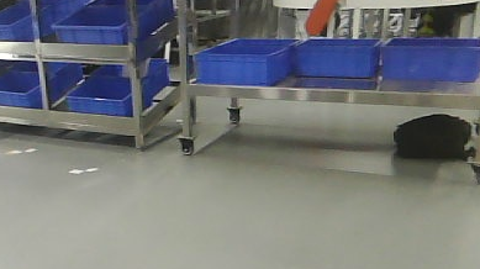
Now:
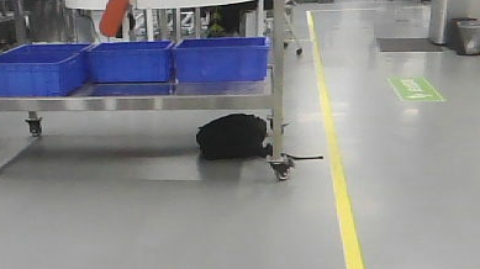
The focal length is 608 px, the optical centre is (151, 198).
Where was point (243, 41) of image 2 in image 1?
[456, 42]
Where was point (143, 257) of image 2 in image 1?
[330, 234]
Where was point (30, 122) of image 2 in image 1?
[231, 110]
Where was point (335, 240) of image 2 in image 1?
out of view
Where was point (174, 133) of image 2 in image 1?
[369, 129]
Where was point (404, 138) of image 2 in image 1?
out of view
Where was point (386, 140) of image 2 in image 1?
out of view
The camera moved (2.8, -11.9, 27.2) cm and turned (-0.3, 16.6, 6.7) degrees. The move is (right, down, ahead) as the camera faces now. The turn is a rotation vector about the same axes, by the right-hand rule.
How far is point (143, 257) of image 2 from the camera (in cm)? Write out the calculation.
In image 1: (330, 234)
Lens distortion: small
Corrected for the turn = (330, 234) rotated by (0.3, -16.6, -6.7) degrees = (152, 219)
Shift in y = 219 - 257 = -38 px
Pixels from centre = 219 - 198 = 21 px
Depth = (focal length × move down - pixels from centre × move ahead) / shift = (608 × (-11.9) - 21 × 27.2) / (-38) = (-7235.2 - 571.2) / (-38) = -7806.4 / (-38) = 205.4 cm
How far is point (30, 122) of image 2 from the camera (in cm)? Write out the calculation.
In image 1: (231, 110)
Lens distortion: small
Corrected for the turn = (231, 110) rotated by (0.3, -16.6, -6.7) degrees = (43, 108)
Shift in y = 108 - 122 = -14 px
Pixels from centre = 108 - 198 = -90 px
Depth = (focal length × move down - pixels from centre × move ahead) / shift = (608 × (-11.9) - (-90) × 27.2) / (-14) = (-7235.2 - (-2448)) / (-14) = -4787.2 / (-14) = 341.9 cm
